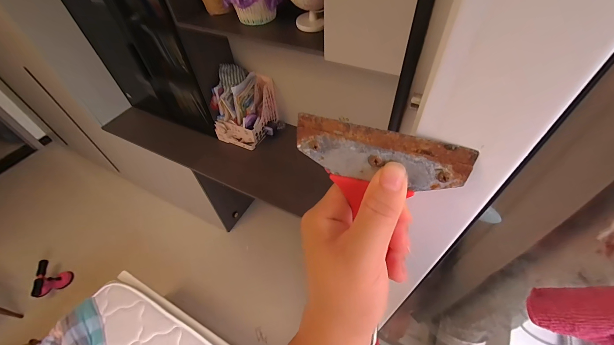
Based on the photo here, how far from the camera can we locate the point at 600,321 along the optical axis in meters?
0.158

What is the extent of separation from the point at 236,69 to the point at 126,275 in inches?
47.31

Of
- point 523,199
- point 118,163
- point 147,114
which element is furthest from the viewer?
point 118,163

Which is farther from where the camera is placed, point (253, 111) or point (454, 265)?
point (253, 111)

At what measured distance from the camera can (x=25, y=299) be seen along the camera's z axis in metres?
1.597

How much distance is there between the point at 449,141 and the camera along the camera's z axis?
137 mm

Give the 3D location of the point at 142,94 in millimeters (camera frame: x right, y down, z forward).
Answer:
(-1054, -502, 1734)

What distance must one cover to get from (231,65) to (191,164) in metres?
0.815

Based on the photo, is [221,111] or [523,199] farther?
[221,111]

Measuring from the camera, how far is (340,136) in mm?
156

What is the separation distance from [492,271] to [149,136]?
1.917 metres

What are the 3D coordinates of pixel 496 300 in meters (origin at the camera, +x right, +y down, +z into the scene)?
(0.718, 0.483, 1.020)

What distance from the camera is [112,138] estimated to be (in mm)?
2010

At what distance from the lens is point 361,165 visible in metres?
0.161

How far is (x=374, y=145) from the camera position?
0.497 feet

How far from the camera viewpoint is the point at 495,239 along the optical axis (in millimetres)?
1007

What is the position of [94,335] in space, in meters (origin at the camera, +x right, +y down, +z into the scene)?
(-0.913, 0.700, 1.159)

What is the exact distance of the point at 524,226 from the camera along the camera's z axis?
927mm

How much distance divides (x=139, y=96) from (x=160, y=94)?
0.263 m

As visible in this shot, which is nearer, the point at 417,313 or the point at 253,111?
the point at 417,313

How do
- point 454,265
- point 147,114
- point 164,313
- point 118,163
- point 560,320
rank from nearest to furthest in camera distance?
point 560,320 < point 454,265 < point 164,313 < point 147,114 < point 118,163

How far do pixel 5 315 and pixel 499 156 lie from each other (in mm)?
2346

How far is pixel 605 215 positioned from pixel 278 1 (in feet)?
3.773
